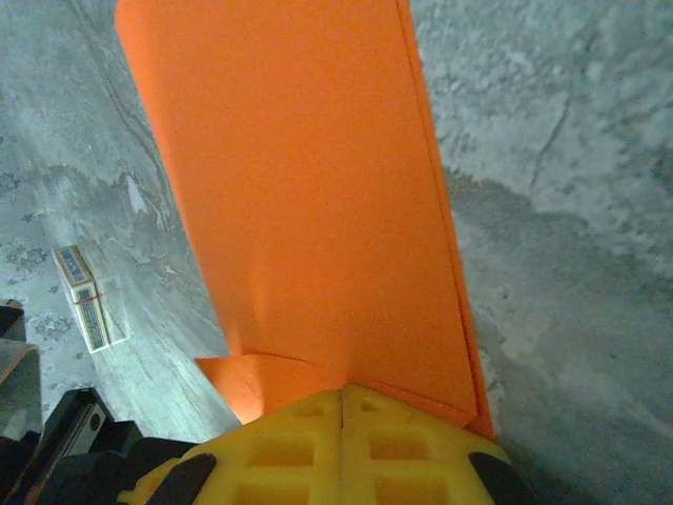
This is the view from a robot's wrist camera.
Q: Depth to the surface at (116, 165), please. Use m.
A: 0.191m
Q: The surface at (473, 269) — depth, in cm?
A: 6.1cm
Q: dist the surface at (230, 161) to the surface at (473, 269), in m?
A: 0.067m
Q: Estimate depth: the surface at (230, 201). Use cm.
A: 10.8cm
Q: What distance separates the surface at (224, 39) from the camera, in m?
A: 0.087m
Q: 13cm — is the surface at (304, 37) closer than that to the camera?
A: yes
